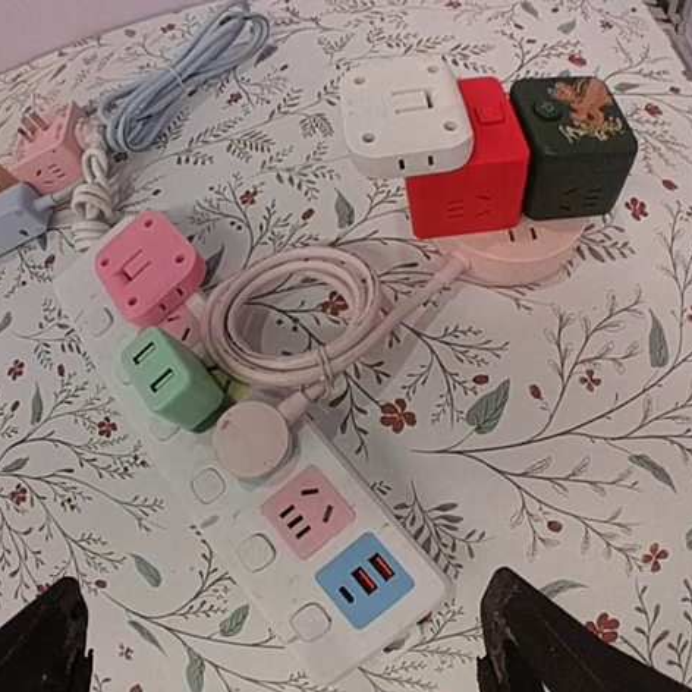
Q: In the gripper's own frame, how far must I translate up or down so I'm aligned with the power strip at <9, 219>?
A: Up by 3.4 cm.
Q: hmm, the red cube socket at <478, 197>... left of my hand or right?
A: Right.
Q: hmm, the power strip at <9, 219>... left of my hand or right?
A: Left.
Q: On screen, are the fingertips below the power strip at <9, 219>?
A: Yes.
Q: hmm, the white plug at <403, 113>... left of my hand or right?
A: Right.
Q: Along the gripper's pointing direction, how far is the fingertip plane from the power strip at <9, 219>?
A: 30.4 cm.
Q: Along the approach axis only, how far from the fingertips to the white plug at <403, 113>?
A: 16.1 cm.
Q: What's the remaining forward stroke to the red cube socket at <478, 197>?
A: 16.7 cm.
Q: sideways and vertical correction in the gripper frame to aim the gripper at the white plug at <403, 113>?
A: Right by 5.5 cm, up by 9.8 cm.
